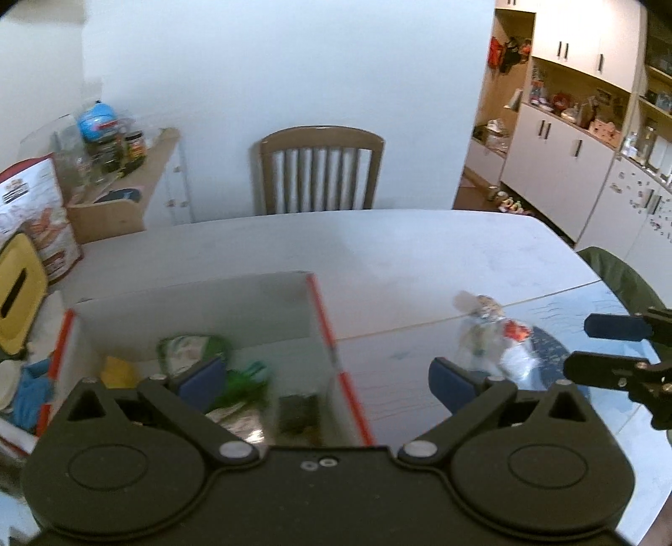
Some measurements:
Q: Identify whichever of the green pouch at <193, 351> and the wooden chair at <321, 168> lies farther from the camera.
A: The wooden chair
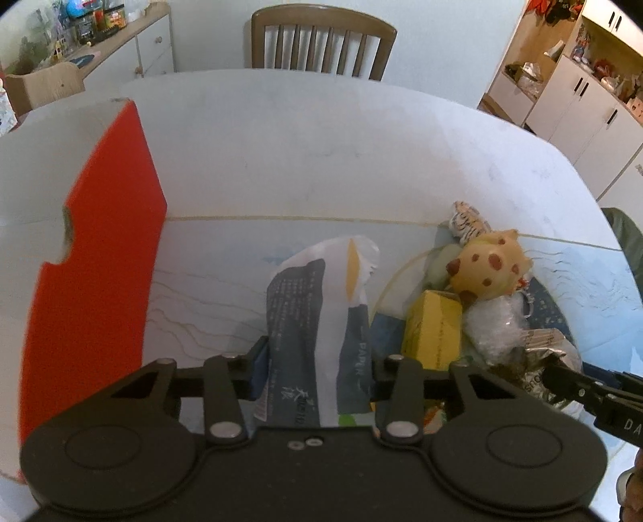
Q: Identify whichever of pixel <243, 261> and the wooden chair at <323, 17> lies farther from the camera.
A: The wooden chair at <323, 17>
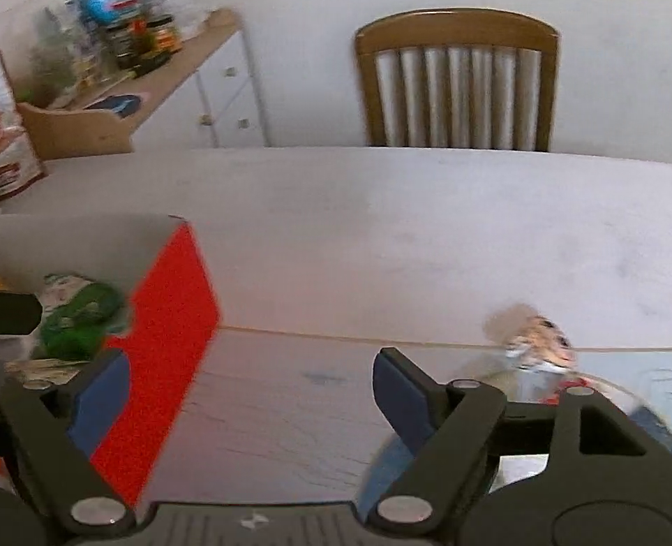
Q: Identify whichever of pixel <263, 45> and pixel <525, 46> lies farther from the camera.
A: Pixel <263, 45>
